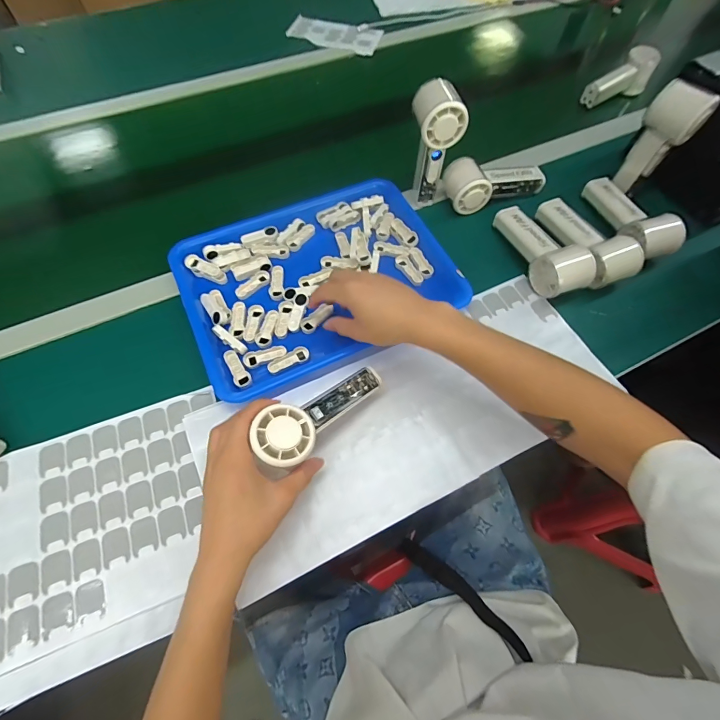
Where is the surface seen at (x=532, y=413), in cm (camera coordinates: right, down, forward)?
(15.5, 4.8, 33.9)

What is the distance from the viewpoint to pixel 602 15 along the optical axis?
1013 mm

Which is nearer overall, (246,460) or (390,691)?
(246,460)

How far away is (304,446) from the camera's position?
33.6cm

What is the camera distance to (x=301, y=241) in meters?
0.534

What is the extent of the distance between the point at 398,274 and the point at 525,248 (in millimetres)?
173

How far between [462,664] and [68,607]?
39.7 cm

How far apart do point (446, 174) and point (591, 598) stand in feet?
3.493

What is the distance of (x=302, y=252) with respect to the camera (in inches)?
20.75

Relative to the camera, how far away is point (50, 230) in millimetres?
968

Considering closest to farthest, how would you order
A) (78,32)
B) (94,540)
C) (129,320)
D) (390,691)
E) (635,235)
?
(94,540)
(390,691)
(635,235)
(129,320)
(78,32)

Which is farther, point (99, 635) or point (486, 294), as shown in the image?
point (486, 294)

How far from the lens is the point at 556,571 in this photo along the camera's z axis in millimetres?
1009

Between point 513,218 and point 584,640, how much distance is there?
107.5 centimetres

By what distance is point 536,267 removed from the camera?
0.487 m

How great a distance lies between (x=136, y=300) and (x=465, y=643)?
682mm

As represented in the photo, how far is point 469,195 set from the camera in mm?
538

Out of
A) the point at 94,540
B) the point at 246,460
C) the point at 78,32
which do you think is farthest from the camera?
the point at 78,32

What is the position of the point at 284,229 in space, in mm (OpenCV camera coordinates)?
(-106, -182, 526)

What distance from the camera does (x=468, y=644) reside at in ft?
1.399

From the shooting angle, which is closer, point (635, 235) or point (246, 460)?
point (246, 460)

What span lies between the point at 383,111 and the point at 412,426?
0.546m

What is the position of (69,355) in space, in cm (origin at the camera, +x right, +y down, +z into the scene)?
(-44.0, -0.6, 57.0)
